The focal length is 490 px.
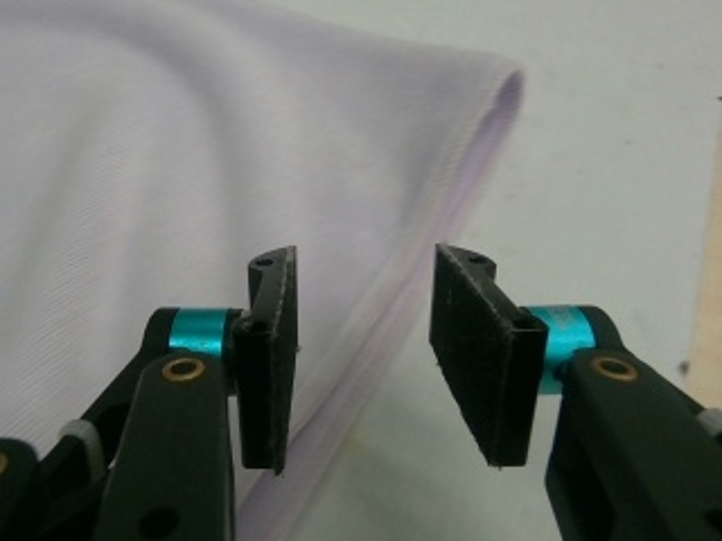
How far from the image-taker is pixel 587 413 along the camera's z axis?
0.217ft

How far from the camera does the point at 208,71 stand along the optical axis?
21.1cm

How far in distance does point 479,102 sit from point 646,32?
95mm

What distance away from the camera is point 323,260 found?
0.506ft

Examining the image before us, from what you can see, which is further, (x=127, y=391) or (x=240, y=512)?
(x=240, y=512)

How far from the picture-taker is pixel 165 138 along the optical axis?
0.608ft

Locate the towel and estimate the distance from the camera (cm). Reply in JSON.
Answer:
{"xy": [62, 170], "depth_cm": 17.5}

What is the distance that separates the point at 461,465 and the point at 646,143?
0.140 metres

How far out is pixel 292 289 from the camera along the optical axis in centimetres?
9.2

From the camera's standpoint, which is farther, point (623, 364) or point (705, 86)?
point (705, 86)

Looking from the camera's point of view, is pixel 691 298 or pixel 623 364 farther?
pixel 691 298

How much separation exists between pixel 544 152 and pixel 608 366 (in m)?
0.128

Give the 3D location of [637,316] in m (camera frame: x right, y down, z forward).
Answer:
(0.078, 0.013, 0.147)

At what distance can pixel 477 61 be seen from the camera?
21.5cm

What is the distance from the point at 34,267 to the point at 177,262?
0.047 metres

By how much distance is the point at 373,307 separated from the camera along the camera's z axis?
5.71 inches

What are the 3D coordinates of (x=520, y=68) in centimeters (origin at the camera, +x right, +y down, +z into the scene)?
(6.6, -8.5, 21.3)

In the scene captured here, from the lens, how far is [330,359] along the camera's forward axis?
13.5 cm
